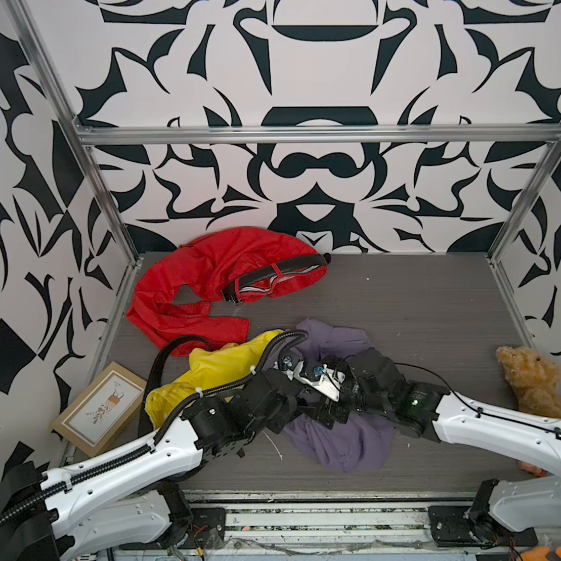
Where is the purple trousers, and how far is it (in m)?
(362, 440), 0.791 m
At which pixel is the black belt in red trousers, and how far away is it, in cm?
(231, 293), 103.1 cm
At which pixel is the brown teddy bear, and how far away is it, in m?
(533, 378), 0.877 m
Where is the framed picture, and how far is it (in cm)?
(98, 412), 89.5 cm
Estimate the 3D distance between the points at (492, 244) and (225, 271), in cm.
86.1
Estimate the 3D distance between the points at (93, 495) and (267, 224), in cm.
88.6
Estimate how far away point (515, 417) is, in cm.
50.9
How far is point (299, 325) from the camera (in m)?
0.98
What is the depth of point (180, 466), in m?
0.51
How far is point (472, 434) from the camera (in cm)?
53.1
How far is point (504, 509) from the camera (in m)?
0.62
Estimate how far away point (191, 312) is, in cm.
106.5
